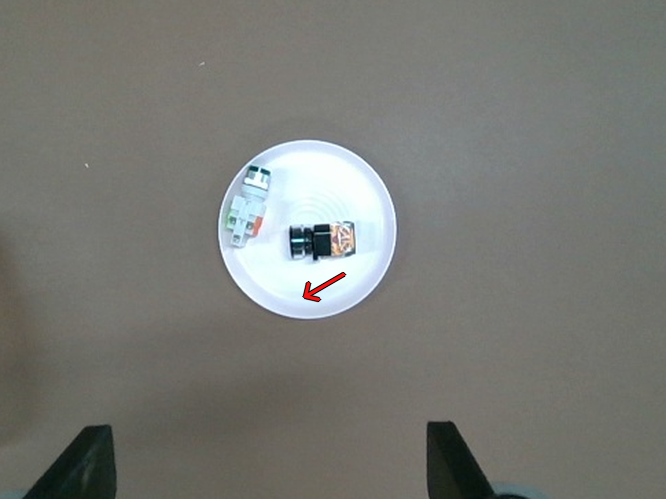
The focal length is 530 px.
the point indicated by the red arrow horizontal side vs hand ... right
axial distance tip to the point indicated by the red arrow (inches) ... 15.6
